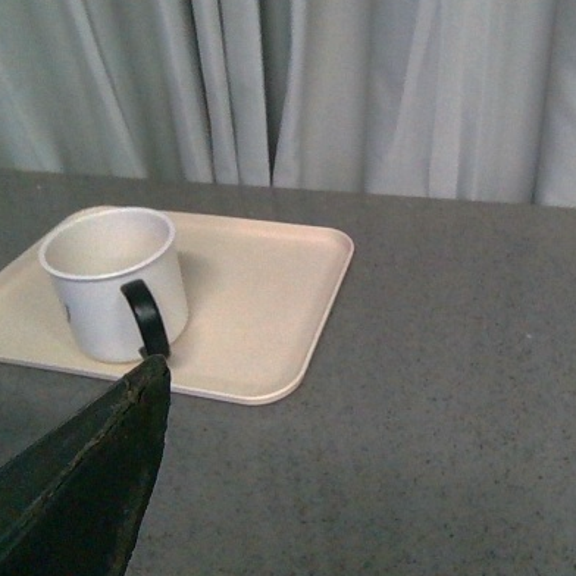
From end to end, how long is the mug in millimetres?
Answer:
120
